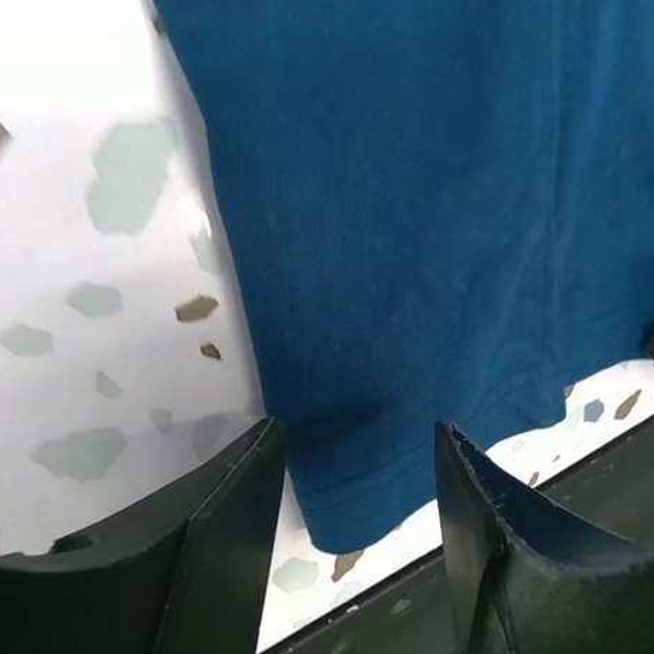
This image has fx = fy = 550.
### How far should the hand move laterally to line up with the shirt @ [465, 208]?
About 31 mm right.

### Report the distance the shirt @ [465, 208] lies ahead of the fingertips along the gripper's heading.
About 57 mm.

